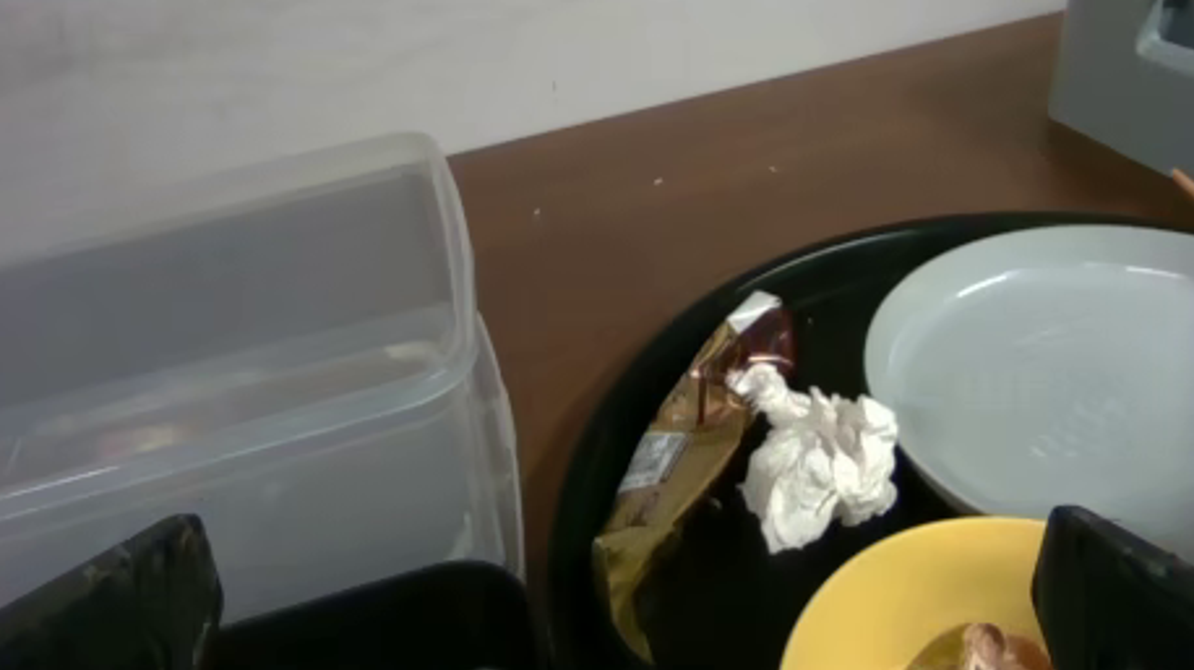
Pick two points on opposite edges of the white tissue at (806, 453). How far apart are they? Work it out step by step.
Actual size ≈ 4.7 cm
Endpoints: (751, 459), (894, 444)
Apparent size = √((894 − 751)² + (459 − 444)²) = 144 px
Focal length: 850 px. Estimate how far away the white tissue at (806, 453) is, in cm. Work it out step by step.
Distance = focal length × actual size / apparent size = 850 × 4.7 / 144 = 27.7 cm
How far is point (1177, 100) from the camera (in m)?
0.446
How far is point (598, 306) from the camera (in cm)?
42.8
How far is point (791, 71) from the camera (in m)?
0.660
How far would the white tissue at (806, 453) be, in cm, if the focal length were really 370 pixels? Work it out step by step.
Distance = focal length × actual size / apparent size = 370 × 4.7 / 144 = 12.1 cm
